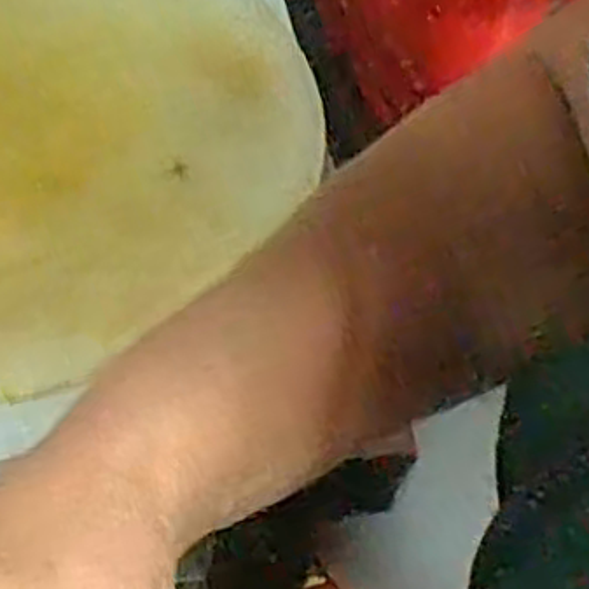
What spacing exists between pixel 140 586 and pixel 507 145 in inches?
6.83

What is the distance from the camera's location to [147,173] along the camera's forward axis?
54.2 cm

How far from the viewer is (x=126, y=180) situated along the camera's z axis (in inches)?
21.17

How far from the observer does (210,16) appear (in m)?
0.628

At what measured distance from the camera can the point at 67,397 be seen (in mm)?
438

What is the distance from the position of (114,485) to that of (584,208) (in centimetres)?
16.6

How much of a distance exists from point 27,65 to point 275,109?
5.27 inches

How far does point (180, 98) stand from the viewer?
0.593 metres

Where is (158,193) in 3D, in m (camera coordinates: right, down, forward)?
(-0.066, -0.049, 0.527)

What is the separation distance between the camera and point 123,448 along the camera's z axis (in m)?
0.219

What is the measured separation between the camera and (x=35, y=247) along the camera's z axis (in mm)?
484

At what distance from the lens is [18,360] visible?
17.31 inches

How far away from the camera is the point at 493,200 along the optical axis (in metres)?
0.314

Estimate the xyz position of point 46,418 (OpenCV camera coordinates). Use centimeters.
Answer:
(-10.3, 5.1, 43.7)

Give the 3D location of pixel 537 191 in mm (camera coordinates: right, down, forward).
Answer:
(65, -27, 315)

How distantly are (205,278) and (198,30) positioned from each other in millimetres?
193
